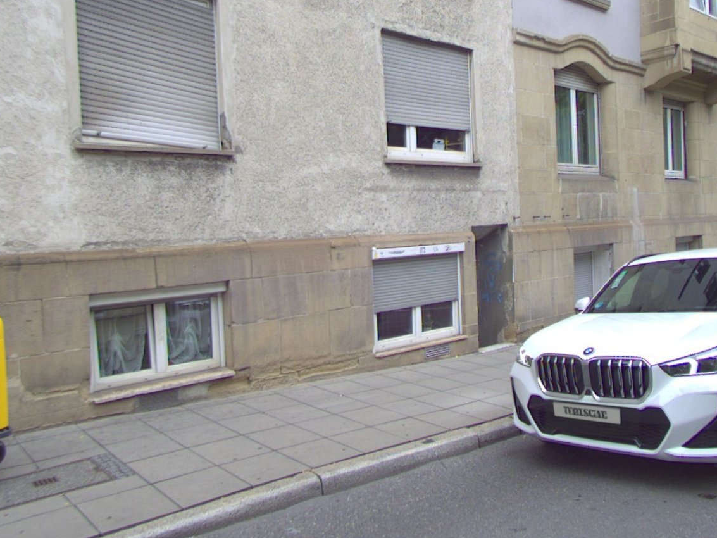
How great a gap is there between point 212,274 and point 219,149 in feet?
4.20

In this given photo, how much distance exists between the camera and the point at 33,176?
5.48 meters

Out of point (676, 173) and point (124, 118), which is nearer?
point (124, 118)

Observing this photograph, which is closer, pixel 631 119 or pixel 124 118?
pixel 124 118

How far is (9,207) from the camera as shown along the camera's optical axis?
5.34m

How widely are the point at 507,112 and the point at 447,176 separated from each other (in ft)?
5.88

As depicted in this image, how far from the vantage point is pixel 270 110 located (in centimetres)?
700

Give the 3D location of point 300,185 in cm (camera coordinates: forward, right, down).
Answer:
(731, -68, -95)

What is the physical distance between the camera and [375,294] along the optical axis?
7996 millimetres

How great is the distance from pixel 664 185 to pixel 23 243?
12.4m

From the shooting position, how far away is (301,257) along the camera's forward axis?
7211 millimetres

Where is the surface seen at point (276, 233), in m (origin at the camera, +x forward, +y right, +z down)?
(7.10, -0.93, -0.39)

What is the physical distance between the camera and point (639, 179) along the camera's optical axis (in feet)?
41.3

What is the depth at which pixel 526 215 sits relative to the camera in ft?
33.5

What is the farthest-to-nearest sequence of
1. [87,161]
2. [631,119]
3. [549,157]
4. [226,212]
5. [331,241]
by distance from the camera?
[631,119], [549,157], [331,241], [226,212], [87,161]

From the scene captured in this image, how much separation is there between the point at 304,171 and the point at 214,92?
135cm

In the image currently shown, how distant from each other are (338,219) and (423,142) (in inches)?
148

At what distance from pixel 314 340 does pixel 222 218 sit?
1765 mm

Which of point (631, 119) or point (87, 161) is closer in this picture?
point (87, 161)

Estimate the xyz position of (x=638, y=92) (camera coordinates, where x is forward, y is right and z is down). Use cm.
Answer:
(1257, 560, -342)

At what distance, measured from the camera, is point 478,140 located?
9.43m

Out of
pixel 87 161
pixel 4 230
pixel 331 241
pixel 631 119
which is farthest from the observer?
pixel 631 119

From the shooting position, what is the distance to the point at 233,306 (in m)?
6.69
